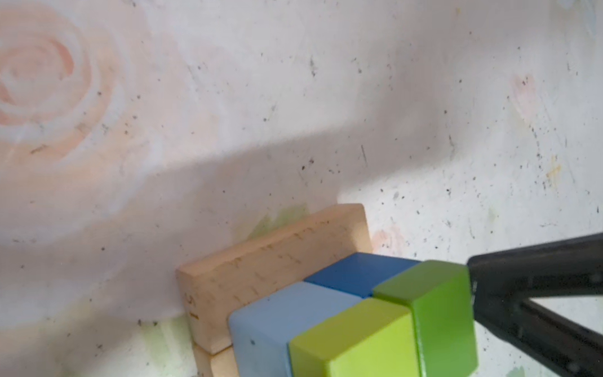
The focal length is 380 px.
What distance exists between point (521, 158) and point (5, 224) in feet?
0.938

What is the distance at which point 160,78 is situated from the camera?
11.9 cm

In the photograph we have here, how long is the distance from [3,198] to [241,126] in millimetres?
74

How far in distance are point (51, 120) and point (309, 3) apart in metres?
0.105

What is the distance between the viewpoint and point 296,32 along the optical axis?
15.3 cm

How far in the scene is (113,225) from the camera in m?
0.109

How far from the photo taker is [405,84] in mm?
194

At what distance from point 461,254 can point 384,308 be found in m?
0.138

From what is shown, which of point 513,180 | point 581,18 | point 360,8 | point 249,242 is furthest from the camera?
point 581,18

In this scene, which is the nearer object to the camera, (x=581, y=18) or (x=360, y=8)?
(x=360, y=8)

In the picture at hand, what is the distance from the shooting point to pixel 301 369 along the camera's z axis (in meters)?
0.088

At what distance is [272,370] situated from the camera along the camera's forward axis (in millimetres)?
98

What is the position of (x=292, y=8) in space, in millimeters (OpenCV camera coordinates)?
(-4, -65, 152)

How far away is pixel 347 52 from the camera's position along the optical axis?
17.0 cm

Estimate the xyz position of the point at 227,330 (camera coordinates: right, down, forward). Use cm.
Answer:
(-2.3, 4.1, 11.4)

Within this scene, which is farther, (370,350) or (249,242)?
(249,242)

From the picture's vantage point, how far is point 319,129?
6.26 inches

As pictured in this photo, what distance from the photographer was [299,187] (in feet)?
0.497

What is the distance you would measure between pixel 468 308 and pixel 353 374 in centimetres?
4.9

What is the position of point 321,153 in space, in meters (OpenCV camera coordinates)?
(0.008, -0.013, 0.159)

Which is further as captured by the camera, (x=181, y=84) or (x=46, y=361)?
(x=181, y=84)

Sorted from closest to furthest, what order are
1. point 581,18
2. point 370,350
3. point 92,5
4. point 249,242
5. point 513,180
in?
point 370,350 < point 92,5 < point 249,242 < point 513,180 < point 581,18

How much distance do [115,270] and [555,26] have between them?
0.340m
